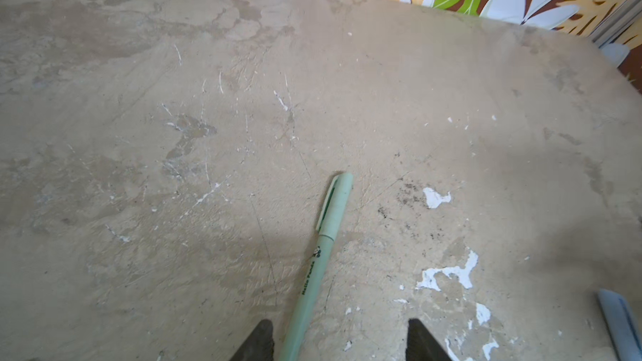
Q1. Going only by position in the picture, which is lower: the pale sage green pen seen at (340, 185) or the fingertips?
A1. the fingertips

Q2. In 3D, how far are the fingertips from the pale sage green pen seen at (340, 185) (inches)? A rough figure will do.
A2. ~5in

